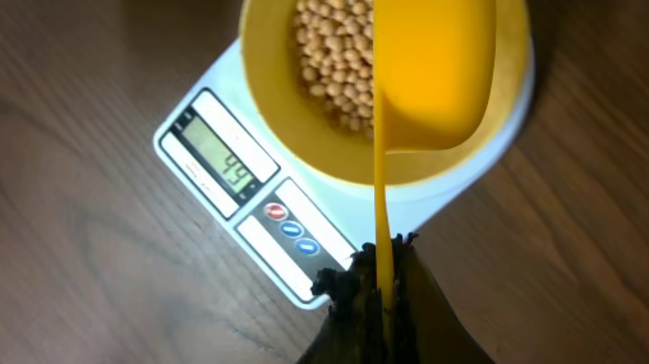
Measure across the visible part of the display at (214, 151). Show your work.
Actual span: about 5.0 cm
Endpoints: (189, 124), (244, 184)
Span in the image = sqrt((244 - 189)^2 + (184 - 124)^2) = 81 px
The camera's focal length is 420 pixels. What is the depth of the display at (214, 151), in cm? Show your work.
Distance = focal length * actual span / span in the image = 420 * 5.0 / 81 = 25.9 cm
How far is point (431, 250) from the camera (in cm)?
26.3
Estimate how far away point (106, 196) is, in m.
0.29
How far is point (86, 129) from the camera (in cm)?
28.3
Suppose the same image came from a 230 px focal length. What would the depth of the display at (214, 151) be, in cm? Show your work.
Distance = focal length * actual span / span in the image = 230 * 5.0 / 81 = 14.2 cm
